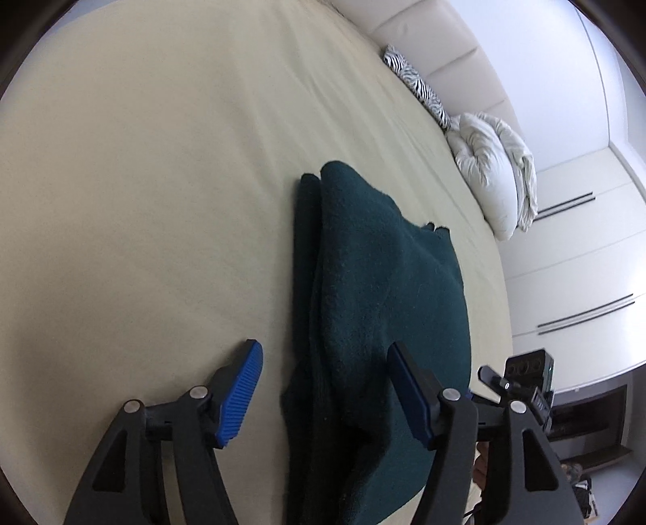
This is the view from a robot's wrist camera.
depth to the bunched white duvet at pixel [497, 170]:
826 mm
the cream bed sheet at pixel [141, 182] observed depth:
90 mm
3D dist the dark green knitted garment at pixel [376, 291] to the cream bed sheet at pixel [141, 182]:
138 mm
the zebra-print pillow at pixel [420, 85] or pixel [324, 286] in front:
pixel [324, 286]
